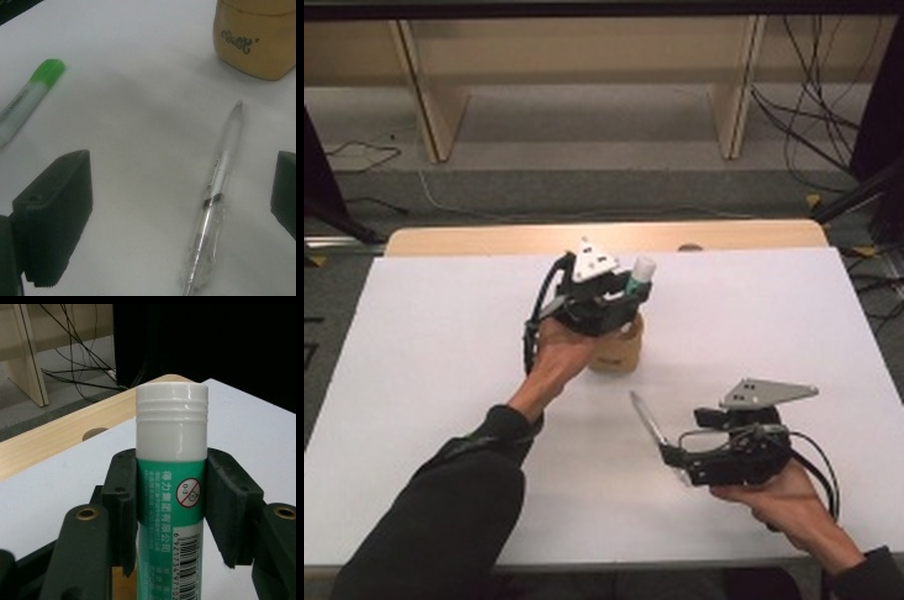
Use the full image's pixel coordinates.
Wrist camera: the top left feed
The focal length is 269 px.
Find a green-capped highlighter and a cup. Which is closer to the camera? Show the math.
Green-capped highlighter: at (22, 105), depth ≈ 26.7 cm
Cup: at (266, 37), depth ≈ 19.5 cm
Comparison: 19.5 < 26.7
Closer to the camera: cup
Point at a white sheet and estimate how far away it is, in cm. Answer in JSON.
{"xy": [143, 93], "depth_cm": 25.3}
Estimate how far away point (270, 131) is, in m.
0.195
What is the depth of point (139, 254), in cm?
16.3
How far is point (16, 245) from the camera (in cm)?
6.3
